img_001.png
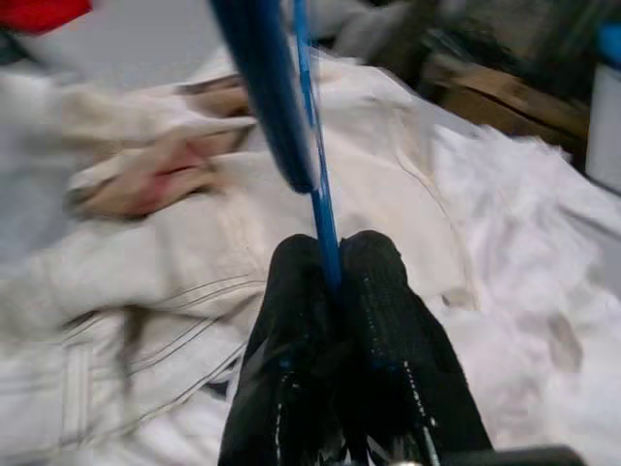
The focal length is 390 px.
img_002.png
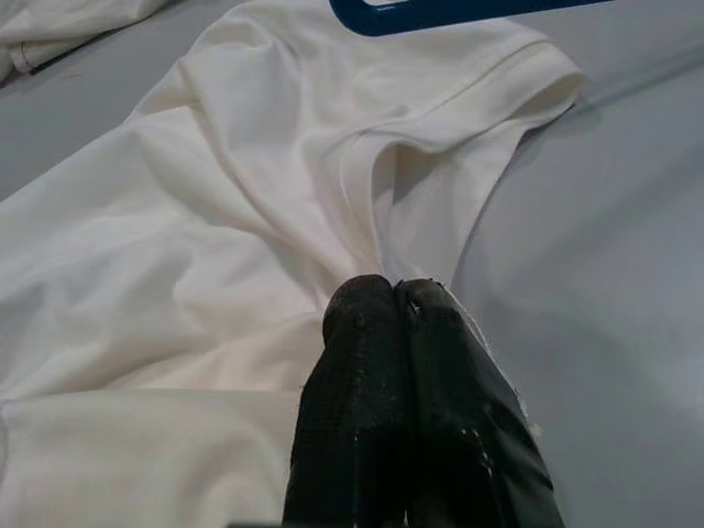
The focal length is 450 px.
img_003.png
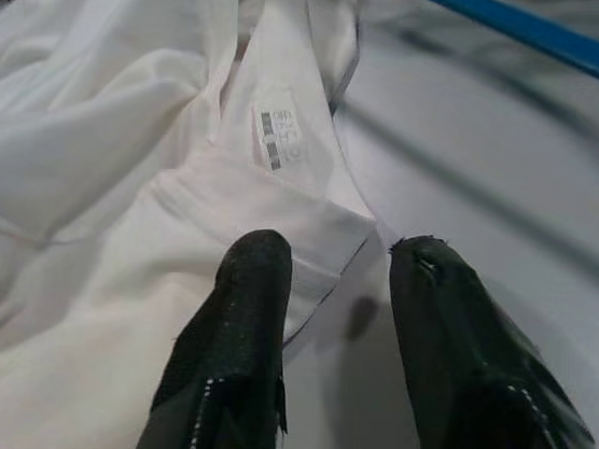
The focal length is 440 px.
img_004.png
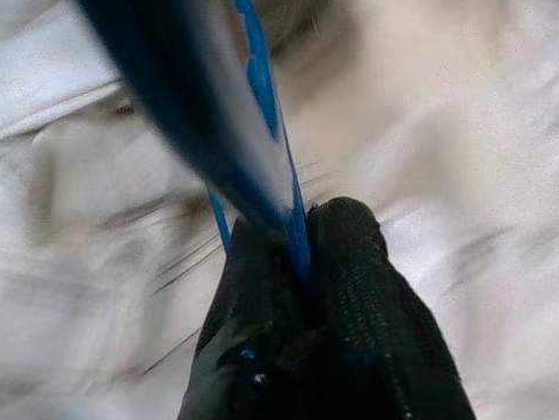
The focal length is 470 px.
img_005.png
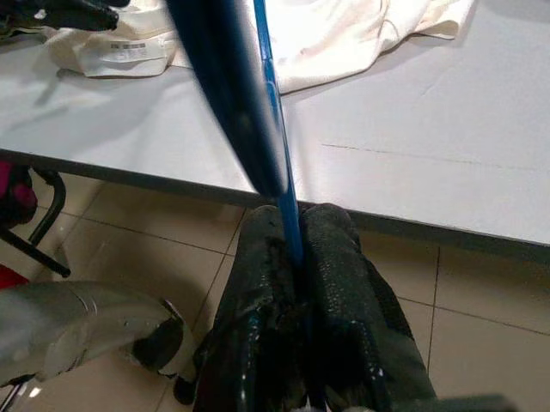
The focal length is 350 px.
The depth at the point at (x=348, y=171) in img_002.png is 147 millimeters.
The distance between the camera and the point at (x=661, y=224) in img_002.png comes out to 117 millimeters.
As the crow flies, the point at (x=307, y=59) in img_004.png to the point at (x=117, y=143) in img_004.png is 121 millimeters.
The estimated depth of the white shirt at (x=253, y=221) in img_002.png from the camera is 155 millimeters.
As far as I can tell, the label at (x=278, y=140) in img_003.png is 144 millimeters from the camera.
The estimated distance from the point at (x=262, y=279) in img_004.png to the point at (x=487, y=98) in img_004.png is 248 millimeters.
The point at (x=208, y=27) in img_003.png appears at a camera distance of 184 millimeters.
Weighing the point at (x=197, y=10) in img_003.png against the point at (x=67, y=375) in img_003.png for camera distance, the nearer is the point at (x=67, y=375) in img_003.png.
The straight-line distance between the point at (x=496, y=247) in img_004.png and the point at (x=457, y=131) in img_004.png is 66 millimeters.
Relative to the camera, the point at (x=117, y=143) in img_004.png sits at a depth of 176 millimeters.
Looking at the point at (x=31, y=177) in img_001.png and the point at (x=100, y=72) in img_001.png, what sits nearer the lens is the point at (x=31, y=177) in img_001.png.
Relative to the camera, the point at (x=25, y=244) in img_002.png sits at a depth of 194 millimeters.
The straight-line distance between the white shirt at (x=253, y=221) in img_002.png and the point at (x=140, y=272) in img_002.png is 42 millimeters.
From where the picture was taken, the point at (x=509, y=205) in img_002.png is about 136 millimeters away.
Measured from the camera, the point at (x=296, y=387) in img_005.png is 61 millimeters away.
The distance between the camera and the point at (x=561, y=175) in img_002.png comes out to 134 millimeters.
